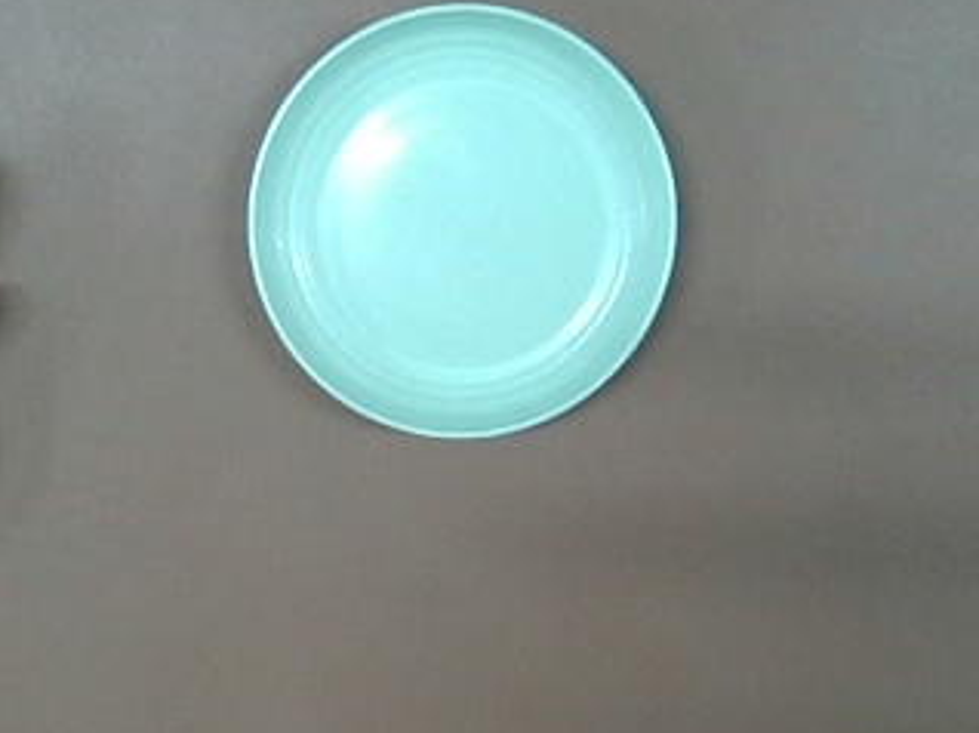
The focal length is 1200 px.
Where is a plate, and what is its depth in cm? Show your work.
Location: (463, 204)
Endpoints: (463, 4), (463, 435)
Span in the image = 435 − 4 = 431 px
True span ≈ 19.8 cm
Distance from the camera = focal length × true span / span in the image = 1200 × 19.8 / 431 = 55.1 cm
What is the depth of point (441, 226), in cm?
57.4
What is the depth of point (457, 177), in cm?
56.9
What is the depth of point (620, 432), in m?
0.597
